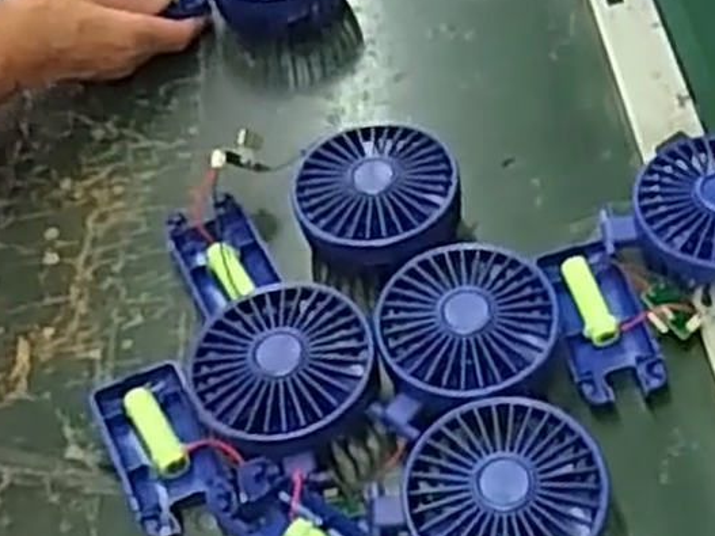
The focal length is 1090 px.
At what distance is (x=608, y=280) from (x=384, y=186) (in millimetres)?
127

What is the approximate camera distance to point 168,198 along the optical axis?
64.8 cm

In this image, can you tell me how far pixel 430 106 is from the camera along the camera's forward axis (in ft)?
2.18

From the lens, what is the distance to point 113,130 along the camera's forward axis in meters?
0.69

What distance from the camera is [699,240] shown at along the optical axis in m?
0.53

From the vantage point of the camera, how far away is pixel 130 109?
693 millimetres

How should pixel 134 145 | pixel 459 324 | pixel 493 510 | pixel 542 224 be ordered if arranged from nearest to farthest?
pixel 493 510
pixel 459 324
pixel 542 224
pixel 134 145

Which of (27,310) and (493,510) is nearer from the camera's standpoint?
(493,510)

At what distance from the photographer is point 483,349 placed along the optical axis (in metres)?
0.51

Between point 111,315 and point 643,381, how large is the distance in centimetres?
28.5

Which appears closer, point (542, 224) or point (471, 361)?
point (471, 361)

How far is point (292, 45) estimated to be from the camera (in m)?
0.71

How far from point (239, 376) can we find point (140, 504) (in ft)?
0.24

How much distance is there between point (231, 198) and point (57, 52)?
145 millimetres

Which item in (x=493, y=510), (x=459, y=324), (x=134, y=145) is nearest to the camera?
(x=493, y=510)

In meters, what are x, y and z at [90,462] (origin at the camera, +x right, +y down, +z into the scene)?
(-0.129, 0.095, 0.550)

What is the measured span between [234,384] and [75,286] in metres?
0.14

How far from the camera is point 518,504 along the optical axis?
451mm

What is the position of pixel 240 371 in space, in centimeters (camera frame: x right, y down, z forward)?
(-5.4, 4.8, 52.0)

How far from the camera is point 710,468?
19.24 inches

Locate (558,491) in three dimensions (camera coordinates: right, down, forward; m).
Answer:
(0.085, 0.096, 0.455)

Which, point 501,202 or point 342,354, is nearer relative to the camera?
point 342,354

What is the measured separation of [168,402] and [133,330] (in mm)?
57
